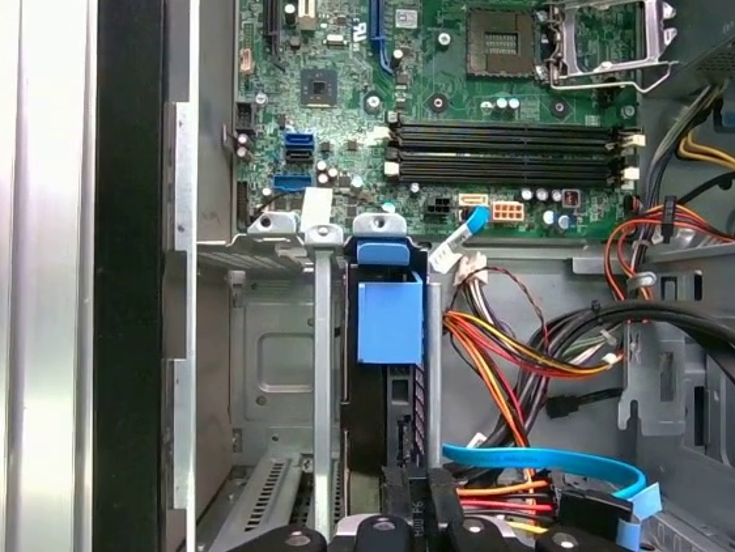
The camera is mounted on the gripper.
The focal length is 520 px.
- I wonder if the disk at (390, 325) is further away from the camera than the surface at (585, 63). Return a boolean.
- False
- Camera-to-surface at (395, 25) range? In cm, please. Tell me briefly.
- Approximately 31.9cm.
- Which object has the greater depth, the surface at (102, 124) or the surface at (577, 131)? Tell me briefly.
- Farther: the surface at (577, 131)
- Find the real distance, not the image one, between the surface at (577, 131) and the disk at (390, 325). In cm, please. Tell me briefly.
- ~21.5cm
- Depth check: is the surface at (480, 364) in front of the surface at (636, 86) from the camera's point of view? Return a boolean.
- True
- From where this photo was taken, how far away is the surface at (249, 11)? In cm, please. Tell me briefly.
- 31.7cm from the camera.
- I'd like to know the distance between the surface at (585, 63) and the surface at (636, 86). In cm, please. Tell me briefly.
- About 3.5cm.
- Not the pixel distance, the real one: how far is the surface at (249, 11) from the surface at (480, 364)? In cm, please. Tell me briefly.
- Approximately 24.8cm.
